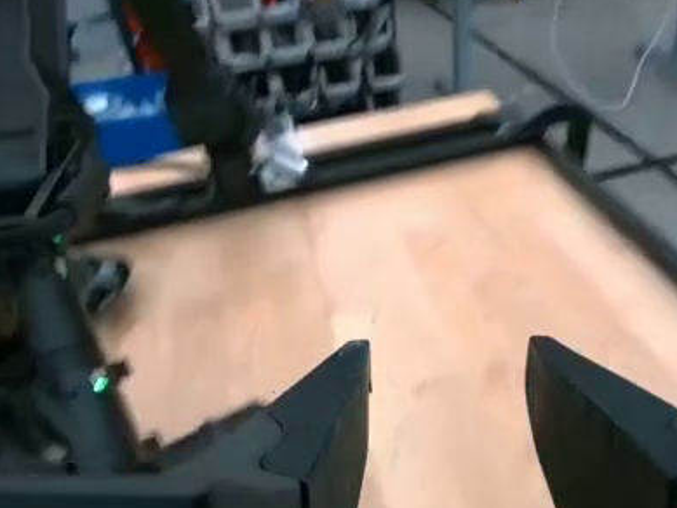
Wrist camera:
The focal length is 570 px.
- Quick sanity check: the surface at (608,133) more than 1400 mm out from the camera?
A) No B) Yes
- B) Yes
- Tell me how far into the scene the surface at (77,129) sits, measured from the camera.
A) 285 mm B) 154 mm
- A) 285 mm
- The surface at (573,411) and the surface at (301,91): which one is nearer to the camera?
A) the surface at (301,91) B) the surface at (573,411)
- B) the surface at (573,411)
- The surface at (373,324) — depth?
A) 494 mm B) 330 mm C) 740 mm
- A) 494 mm
